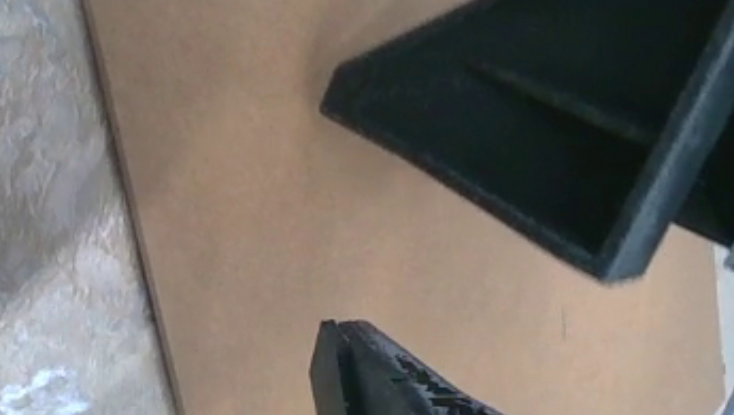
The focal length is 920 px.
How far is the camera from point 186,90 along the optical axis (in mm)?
193

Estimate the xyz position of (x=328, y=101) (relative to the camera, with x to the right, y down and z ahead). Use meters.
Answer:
(-0.009, -0.024, 0.208)

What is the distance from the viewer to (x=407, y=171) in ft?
0.852

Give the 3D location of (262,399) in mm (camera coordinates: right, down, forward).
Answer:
(-25, 46, 218)

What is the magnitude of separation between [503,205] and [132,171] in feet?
0.240

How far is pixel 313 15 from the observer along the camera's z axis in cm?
22.4

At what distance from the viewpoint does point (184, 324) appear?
0.645 feet

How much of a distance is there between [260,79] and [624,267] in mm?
89

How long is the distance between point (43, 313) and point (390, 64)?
8.9 cm

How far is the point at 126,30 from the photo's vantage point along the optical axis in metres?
0.179

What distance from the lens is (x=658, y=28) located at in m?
0.167

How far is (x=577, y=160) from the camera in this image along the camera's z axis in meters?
0.177

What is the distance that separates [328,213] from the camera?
233 millimetres

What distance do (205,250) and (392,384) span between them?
94mm

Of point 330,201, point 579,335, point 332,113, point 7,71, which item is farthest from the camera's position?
point 579,335

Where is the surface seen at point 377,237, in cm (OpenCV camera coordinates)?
(0.2, 0.8, 25.0)

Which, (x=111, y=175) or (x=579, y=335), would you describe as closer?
(x=111, y=175)

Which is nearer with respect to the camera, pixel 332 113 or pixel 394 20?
pixel 332 113

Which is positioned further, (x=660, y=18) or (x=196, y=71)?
(x=196, y=71)

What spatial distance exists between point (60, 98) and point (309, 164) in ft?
0.243

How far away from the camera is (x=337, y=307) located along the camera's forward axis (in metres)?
0.238

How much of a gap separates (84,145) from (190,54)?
0.111ft

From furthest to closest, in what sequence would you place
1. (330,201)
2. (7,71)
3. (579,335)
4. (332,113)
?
(579,335), (330,201), (332,113), (7,71)
